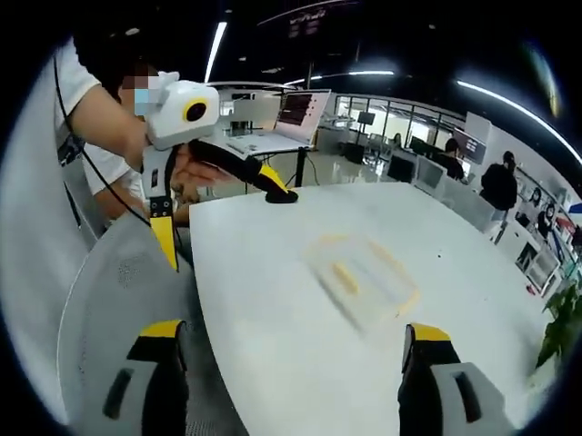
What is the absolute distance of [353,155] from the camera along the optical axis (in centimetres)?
447.8

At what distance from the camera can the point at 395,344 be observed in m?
0.235

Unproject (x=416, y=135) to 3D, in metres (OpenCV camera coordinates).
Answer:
(3.330, -2.559, 3.843)

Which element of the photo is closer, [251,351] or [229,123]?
[251,351]

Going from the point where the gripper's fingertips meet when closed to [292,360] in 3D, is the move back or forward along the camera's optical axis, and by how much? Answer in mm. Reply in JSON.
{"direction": "forward", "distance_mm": 90}

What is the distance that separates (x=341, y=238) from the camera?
18.19 inches

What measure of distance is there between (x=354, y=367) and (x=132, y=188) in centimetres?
78.8

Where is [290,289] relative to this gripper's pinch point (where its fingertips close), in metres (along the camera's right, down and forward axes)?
(-0.014, 0.045, 0.194)

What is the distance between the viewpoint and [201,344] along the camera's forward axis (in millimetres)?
221

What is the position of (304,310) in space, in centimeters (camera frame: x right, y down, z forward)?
(1.9, 12.7, 28.9)

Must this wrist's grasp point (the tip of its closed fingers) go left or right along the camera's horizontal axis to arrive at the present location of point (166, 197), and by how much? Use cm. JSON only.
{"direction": "left", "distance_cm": 12.7}

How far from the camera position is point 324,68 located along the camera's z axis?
3835mm

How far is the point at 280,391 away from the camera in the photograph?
0.584 ft

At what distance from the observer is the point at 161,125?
132 millimetres

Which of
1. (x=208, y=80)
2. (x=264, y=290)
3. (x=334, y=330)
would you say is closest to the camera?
(x=334, y=330)

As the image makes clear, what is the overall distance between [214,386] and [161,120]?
31.2 centimetres

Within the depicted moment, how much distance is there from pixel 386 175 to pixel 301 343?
4.442 meters

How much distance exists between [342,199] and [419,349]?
2.055 feet

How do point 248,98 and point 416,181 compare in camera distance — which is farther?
point 248,98

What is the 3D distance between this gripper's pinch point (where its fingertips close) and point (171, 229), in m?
0.131

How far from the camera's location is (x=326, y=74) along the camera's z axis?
3.923 metres

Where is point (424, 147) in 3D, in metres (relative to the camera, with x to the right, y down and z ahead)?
(3.153, -2.007, 3.453)

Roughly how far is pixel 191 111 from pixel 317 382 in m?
0.346

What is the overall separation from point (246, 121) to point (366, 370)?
547.1 centimetres

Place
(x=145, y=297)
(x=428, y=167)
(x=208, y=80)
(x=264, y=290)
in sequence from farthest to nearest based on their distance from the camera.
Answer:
(x=208, y=80) > (x=428, y=167) > (x=264, y=290) > (x=145, y=297)

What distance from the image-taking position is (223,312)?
0.269m

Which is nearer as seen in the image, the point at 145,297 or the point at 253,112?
the point at 145,297
